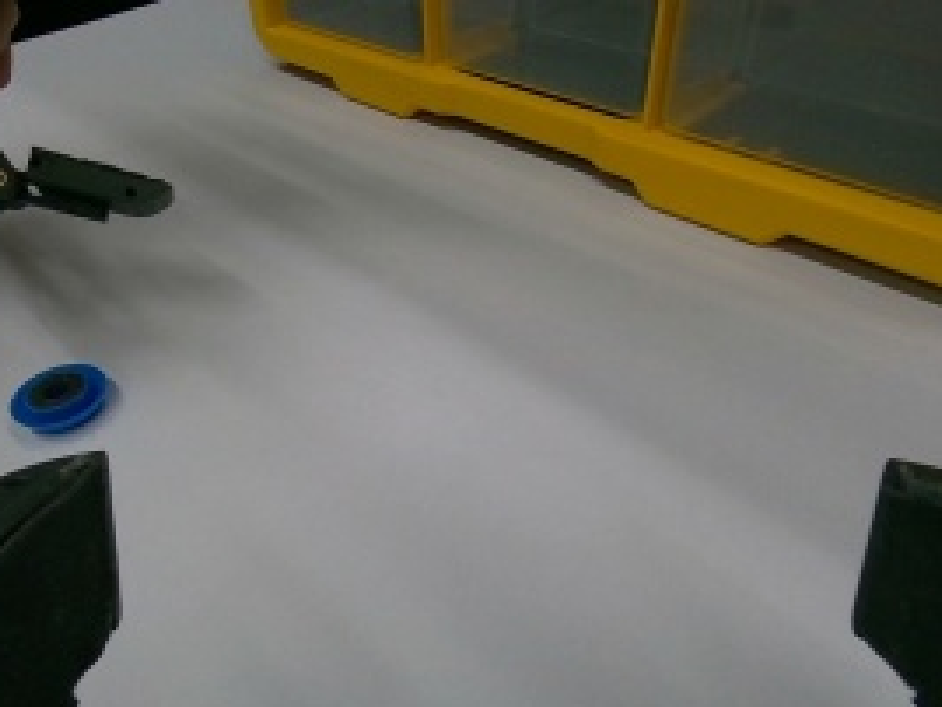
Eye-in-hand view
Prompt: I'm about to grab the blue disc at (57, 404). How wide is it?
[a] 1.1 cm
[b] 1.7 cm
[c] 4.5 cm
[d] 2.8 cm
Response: [d] 2.8 cm

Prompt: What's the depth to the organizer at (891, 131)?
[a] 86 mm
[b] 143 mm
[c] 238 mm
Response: [c] 238 mm

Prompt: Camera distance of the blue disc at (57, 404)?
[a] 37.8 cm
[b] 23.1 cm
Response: [b] 23.1 cm

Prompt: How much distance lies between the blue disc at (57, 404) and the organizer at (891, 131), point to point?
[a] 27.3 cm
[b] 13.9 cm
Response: [a] 27.3 cm

